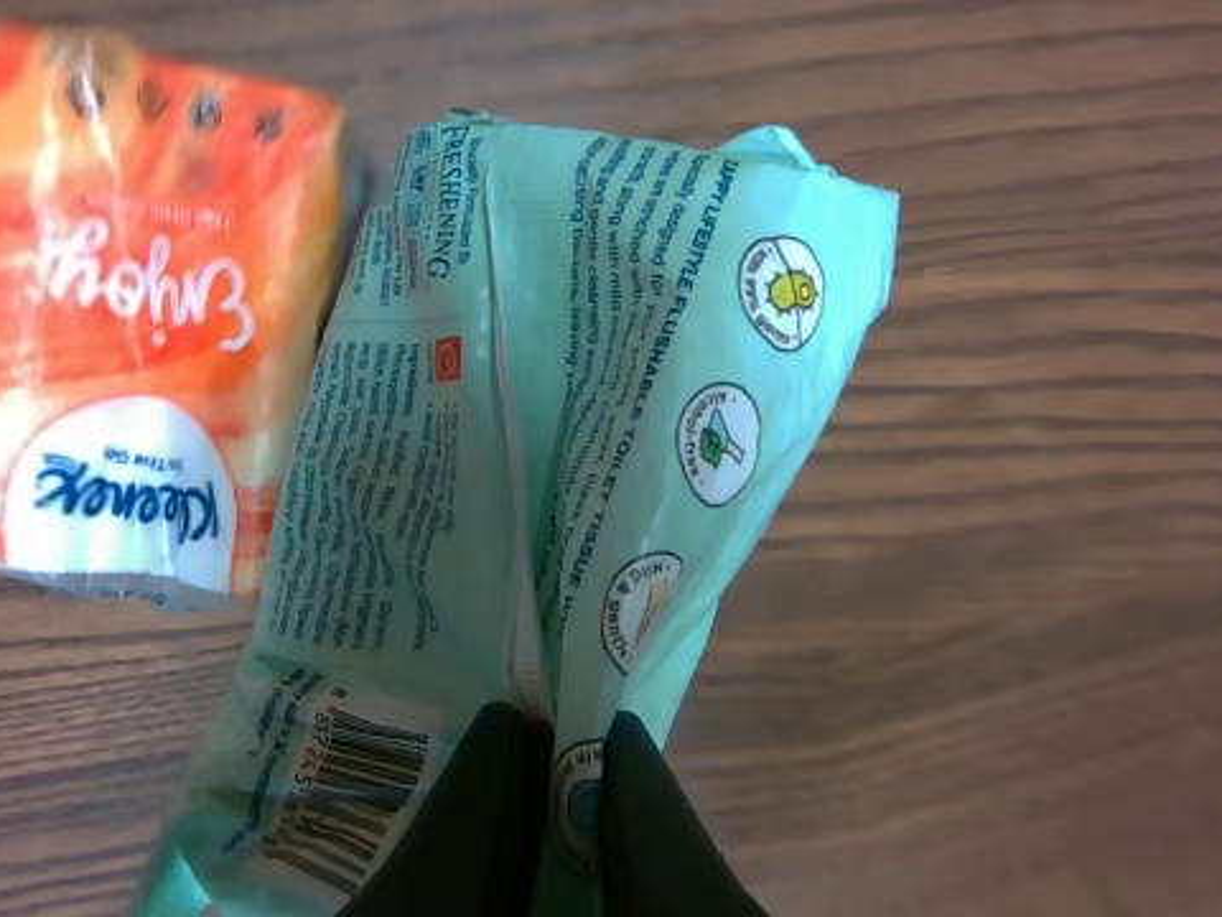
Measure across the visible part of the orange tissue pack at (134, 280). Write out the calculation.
Actual span ≈ 7.6 cm
Edges: (83, 591), (171, 63)
Span in pixels = √((171 − 83)² + (591 − 63)²) = 535 px
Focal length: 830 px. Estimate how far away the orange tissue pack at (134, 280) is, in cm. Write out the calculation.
Depth = focal length × actual span ÷ span in pixels = 830 × 7.6 ÷ 535 = 11.8 cm
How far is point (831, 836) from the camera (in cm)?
17.0
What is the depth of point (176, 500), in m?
0.118
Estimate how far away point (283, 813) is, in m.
0.100
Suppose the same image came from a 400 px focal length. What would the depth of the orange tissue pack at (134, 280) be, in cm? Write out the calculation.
Depth = focal length × actual span ÷ span in pixels = 400 × 7.6 ÷ 535 = 5.7 cm
